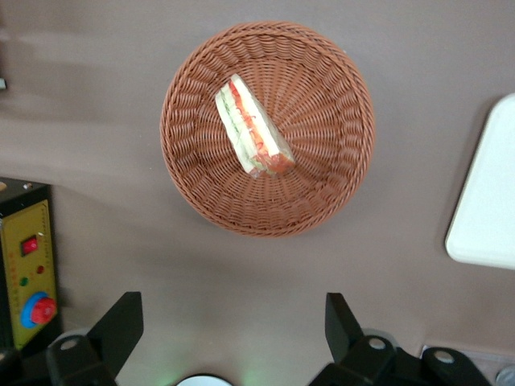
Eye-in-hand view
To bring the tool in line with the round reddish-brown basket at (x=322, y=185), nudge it right.
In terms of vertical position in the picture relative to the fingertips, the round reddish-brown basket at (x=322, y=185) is further up.
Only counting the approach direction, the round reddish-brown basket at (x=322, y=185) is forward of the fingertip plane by 32 centimetres.
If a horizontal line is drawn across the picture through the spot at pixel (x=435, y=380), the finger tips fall above it.
